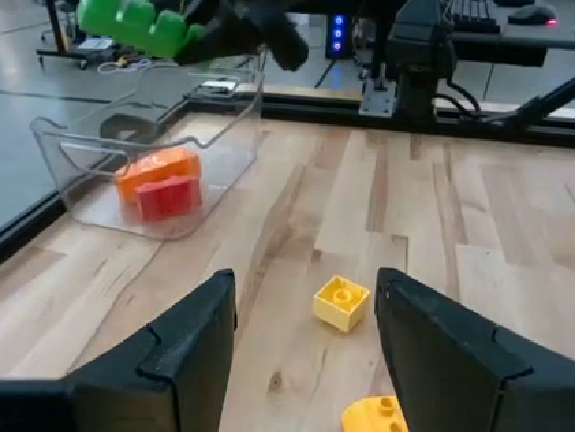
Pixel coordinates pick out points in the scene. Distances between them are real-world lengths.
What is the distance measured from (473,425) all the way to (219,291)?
0.050 m

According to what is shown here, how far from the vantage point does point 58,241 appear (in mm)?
424

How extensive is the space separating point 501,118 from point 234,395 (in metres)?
0.560

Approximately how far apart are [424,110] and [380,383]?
469 mm

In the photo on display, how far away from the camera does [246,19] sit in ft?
1.195

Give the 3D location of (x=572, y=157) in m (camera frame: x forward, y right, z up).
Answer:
(0.600, 0.379, 0.077)

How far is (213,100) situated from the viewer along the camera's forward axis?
70.3cm

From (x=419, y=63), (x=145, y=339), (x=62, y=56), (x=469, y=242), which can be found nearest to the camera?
(x=145, y=339)

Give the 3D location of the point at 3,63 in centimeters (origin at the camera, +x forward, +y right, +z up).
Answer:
(411.1, -275.2, 147.4)

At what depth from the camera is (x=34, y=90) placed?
351.0cm

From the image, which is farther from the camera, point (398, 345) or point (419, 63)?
point (419, 63)

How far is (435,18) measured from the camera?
22.43 inches

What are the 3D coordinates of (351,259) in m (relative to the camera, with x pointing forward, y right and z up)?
(0.410, 0.058, -0.039)

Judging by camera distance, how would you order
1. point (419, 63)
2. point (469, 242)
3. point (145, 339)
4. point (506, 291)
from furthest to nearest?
point (419, 63)
point (469, 242)
point (506, 291)
point (145, 339)

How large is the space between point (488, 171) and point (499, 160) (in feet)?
0.135

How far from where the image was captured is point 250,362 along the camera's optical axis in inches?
12.14

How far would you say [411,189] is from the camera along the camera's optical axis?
52.4cm

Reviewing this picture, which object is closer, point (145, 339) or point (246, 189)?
point (145, 339)

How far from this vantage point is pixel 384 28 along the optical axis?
40.27 inches

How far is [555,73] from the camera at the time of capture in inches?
39.36

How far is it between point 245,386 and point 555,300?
10.35 inches

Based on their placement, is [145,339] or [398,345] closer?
[145,339]

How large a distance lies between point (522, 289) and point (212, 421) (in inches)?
14.46
